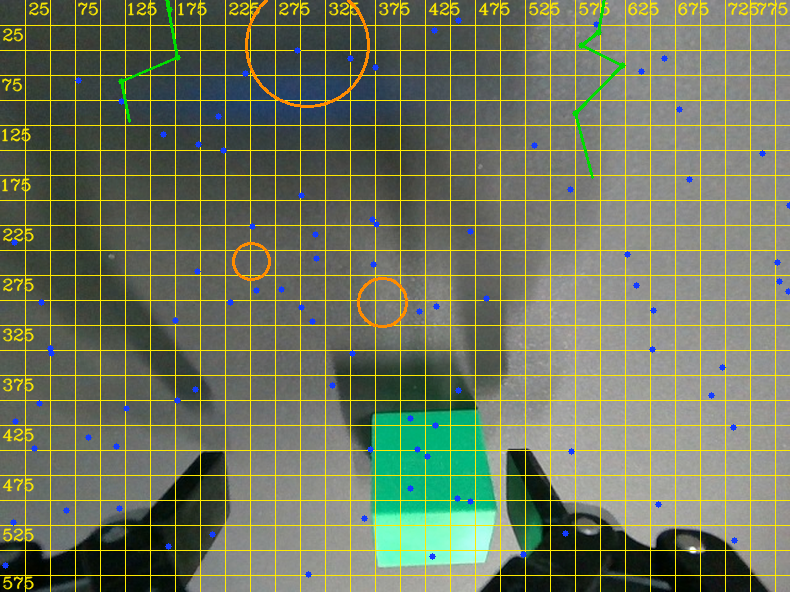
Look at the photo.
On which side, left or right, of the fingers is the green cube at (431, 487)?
right

